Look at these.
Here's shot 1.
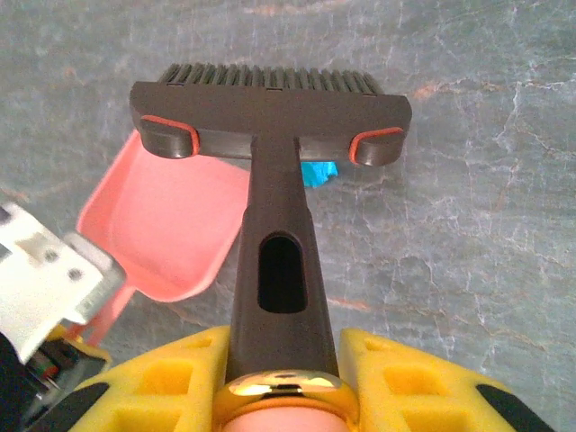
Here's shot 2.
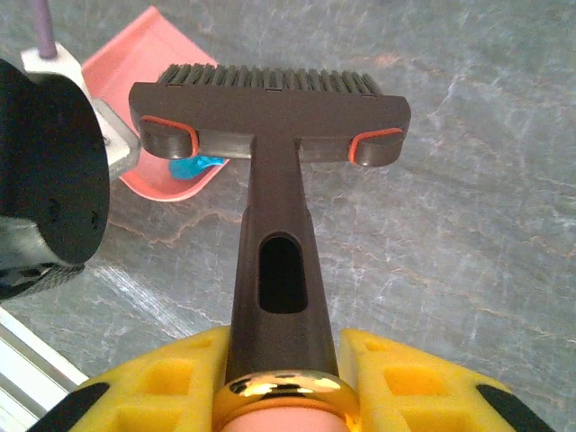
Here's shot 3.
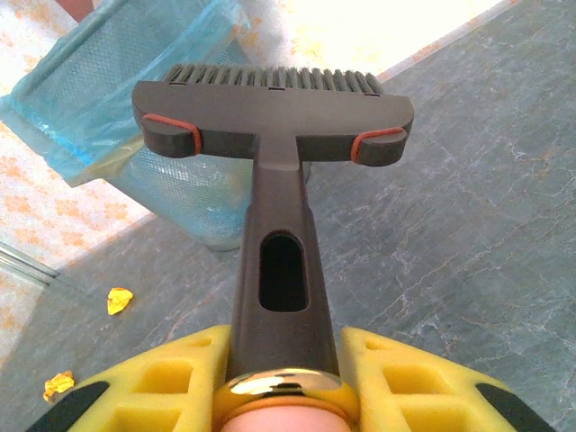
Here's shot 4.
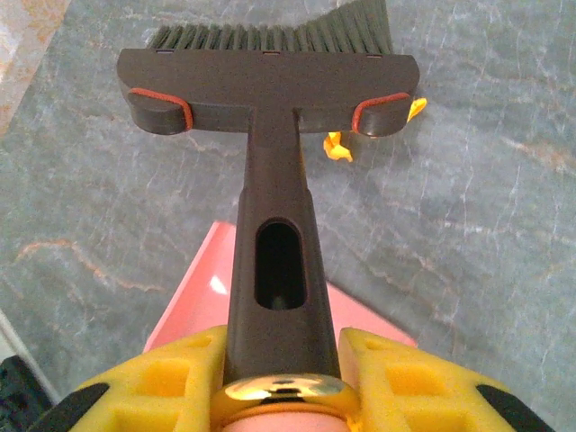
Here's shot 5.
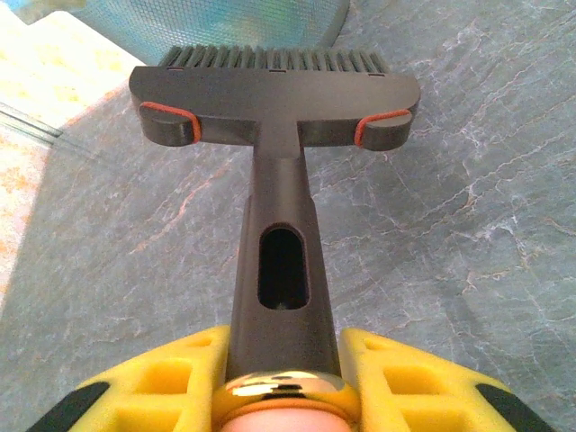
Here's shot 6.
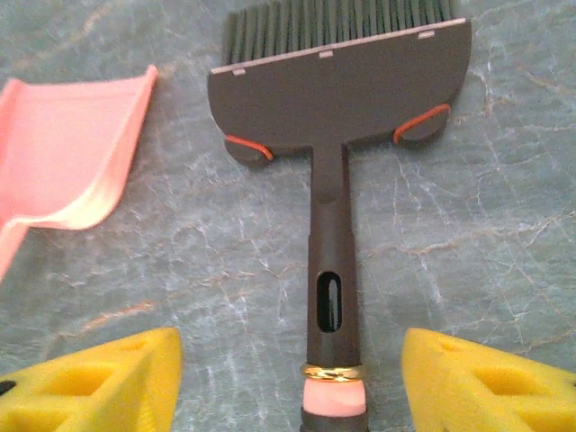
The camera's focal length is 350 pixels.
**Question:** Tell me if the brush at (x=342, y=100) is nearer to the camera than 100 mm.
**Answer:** no

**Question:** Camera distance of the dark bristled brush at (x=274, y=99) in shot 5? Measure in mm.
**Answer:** 154

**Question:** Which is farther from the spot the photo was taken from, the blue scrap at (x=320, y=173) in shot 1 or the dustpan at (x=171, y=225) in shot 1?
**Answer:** dustpan

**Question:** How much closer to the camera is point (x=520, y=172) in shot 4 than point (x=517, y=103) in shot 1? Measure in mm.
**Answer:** 59

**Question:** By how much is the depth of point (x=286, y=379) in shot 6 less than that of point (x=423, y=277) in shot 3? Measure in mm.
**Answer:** 121

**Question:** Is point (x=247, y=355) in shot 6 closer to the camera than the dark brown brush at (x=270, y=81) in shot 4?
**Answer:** no

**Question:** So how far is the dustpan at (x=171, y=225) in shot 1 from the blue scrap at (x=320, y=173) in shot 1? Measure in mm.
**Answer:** 148

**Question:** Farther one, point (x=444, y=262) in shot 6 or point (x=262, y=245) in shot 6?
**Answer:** point (x=262, y=245) in shot 6

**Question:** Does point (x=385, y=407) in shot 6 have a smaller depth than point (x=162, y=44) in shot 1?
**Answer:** yes

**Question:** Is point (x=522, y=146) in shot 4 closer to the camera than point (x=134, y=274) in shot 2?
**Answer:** yes

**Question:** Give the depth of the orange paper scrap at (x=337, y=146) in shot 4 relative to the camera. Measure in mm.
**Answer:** 208

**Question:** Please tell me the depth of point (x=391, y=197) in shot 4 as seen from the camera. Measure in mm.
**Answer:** 210

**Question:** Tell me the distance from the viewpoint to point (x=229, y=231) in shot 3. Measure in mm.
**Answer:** 446

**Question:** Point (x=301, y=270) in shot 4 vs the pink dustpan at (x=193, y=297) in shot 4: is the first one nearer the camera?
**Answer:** yes

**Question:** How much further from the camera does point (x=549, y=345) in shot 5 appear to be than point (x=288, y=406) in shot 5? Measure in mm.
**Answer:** 121

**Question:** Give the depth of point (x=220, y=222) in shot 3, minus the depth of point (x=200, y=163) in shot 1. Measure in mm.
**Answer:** 114

